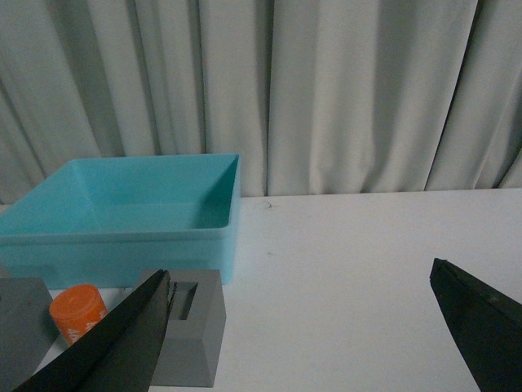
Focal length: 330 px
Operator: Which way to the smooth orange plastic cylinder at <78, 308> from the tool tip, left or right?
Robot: left
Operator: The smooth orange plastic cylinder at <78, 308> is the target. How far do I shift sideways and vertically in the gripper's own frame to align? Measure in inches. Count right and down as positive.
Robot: (-7.5, 7.3)
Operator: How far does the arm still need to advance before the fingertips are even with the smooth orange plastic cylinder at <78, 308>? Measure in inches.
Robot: 5.8
